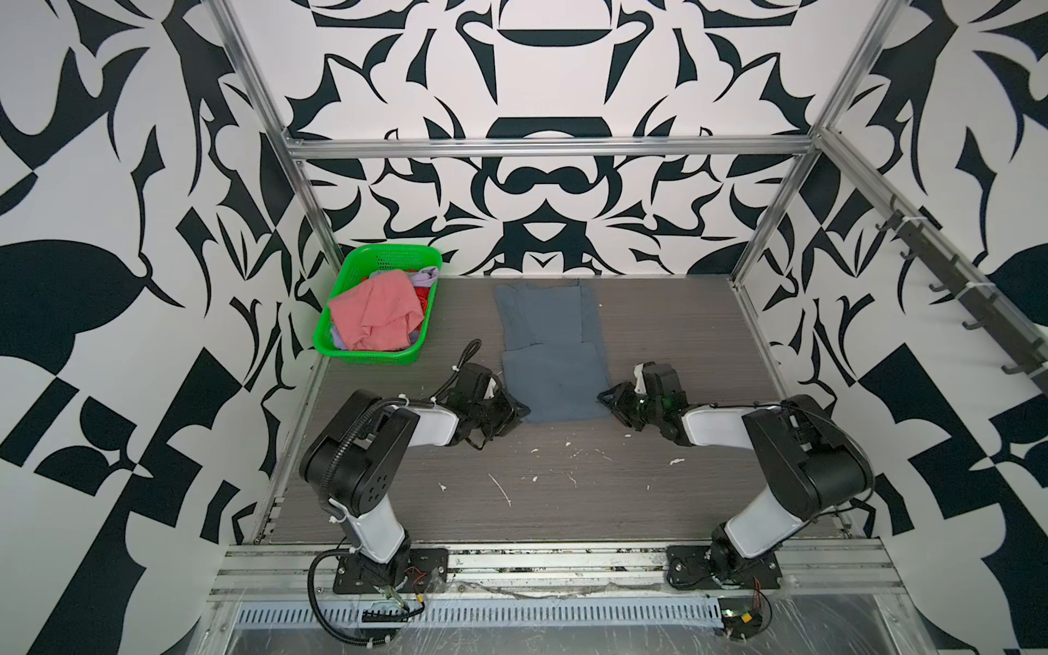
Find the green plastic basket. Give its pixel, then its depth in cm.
(362, 260), 117.5 cm
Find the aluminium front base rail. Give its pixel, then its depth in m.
(245, 570), 0.766 m
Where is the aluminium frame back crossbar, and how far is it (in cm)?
(690, 141), 97.7 cm
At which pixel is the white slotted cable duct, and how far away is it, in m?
(665, 609), 0.719 m
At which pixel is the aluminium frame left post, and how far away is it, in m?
(231, 30), 0.765 m
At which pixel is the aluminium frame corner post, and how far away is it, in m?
(892, 11), 0.743 m
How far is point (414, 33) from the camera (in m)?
0.792
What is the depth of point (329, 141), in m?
0.957
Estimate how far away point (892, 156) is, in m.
0.765
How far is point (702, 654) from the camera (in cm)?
67.8
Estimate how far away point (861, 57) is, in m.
0.804
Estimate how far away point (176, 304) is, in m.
0.669
